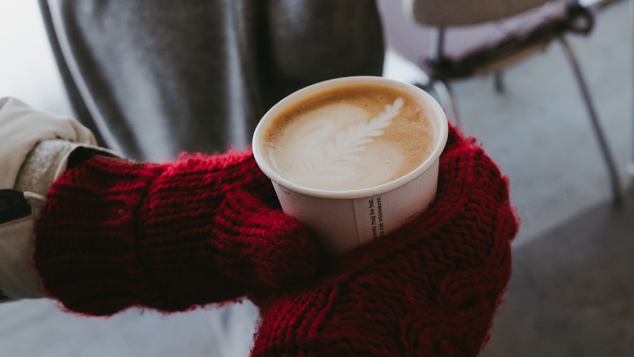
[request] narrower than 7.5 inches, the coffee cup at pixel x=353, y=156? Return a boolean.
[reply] true
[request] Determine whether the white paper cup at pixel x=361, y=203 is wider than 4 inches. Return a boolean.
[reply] false
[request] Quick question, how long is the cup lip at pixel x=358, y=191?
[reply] ~3.5 inches
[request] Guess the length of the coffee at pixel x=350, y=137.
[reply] ~3.3 inches
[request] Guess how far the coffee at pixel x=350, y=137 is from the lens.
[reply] ~15.7 inches
